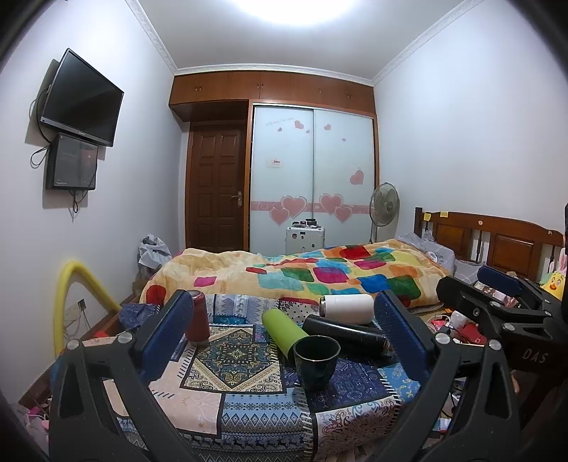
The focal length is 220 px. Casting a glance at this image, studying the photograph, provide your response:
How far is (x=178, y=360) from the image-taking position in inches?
13.79

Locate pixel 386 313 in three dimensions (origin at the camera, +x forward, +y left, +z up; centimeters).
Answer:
(10.2, -5.4, -4.5)

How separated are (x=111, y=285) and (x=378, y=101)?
11.058 ft

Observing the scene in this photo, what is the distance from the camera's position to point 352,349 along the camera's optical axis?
1.259 feet

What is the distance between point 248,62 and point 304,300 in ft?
8.675

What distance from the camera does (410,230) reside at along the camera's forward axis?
1861mm

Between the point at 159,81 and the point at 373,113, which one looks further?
the point at 373,113

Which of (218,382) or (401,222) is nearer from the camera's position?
(218,382)

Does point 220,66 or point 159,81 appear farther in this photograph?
point 220,66

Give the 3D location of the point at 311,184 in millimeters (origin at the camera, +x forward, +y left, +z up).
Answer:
(2397, -292, 492)

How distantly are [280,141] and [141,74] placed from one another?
1697 mm

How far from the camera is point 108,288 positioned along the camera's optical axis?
117.4cm

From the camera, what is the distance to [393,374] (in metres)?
0.311

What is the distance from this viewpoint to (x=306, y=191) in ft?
7.879

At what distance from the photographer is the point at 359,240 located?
249.4cm

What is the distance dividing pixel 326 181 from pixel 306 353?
224.7cm

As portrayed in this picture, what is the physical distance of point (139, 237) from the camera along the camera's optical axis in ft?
5.649

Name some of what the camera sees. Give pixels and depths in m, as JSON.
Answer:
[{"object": "cloth", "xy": [227, 397], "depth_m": 0.271}]
